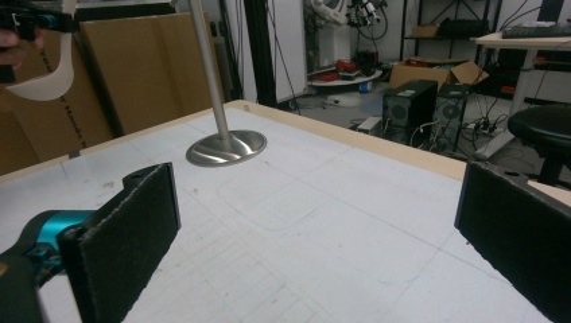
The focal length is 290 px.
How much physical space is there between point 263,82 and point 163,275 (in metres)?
1.345

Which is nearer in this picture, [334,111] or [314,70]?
[334,111]

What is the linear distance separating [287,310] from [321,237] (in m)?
0.090

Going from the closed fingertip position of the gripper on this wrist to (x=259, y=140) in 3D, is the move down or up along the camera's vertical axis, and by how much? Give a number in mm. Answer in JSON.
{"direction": "up", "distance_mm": 44}

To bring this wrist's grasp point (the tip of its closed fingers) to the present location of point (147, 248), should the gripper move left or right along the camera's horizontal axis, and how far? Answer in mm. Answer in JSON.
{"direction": "left", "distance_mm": 45}

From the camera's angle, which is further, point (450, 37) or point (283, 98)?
point (450, 37)

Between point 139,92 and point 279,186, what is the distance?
171.2 centimetres

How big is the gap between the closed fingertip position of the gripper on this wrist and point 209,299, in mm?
201

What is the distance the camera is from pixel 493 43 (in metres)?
1.265

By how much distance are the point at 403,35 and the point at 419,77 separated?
90.4 centimetres

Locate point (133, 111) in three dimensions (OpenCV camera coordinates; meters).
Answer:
(-0.933, -0.309, 1.801)

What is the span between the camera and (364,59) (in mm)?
3386

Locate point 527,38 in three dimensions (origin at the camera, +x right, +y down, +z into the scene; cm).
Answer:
(101.7, -51.6, 122.2)

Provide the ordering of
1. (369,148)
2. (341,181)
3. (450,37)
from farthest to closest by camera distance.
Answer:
1. (450,37)
2. (369,148)
3. (341,181)

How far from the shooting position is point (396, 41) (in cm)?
335.1

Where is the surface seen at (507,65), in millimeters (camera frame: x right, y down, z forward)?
(1774, -767, 2322)

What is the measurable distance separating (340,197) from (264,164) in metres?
0.147

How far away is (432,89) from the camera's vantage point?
5.590 feet

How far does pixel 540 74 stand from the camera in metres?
1.526

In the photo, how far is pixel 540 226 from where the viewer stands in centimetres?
6.3

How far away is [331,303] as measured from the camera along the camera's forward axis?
0.796 feet

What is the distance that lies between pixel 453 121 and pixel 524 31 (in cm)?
49.7

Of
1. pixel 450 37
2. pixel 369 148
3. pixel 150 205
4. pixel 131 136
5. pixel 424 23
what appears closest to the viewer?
pixel 150 205

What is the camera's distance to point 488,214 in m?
0.077

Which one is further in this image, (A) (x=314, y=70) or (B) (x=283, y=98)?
(A) (x=314, y=70)

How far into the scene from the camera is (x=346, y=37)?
10.735 feet

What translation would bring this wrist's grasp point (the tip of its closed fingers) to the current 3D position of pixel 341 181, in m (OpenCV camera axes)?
(0.068, 0.021, 0.291)
